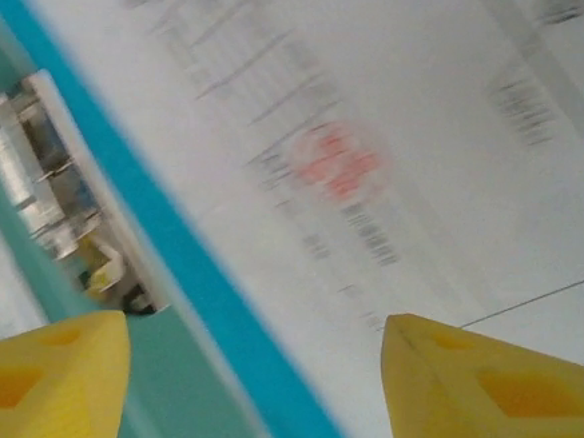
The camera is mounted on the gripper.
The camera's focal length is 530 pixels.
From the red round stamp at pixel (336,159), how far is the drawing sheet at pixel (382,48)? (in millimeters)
33 mm
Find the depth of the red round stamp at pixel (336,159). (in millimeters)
147 mm
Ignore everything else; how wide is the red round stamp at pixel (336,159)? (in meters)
0.026 m
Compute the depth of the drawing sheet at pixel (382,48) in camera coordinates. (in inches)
5.2 in
